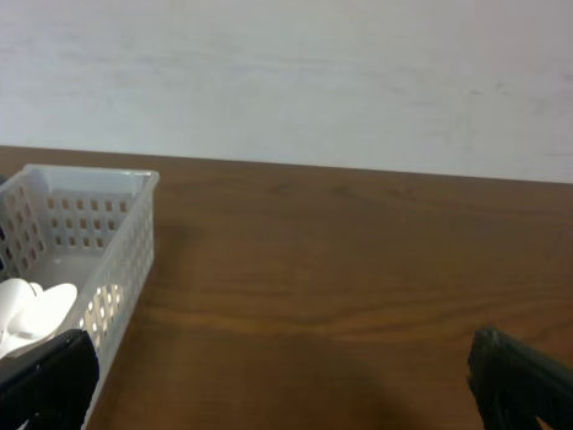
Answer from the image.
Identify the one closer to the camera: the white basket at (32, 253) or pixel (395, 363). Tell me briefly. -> Of the white basket at (32, 253) and pixel (395, 363), the lower depth value goes to pixel (395, 363).
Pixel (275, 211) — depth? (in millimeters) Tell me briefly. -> From the lens, pixel (275, 211) is about 496 millimeters away.
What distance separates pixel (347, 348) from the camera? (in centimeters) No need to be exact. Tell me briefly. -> The range from the camera to pixel (347, 348) is 32 centimeters.
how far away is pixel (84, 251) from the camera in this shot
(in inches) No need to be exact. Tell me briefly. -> The camera sees pixel (84, 251) at a depth of 15 inches.
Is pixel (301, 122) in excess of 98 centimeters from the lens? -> no
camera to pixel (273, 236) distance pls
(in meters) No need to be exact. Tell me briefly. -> The depth of pixel (273, 236) is 0.45 meters.
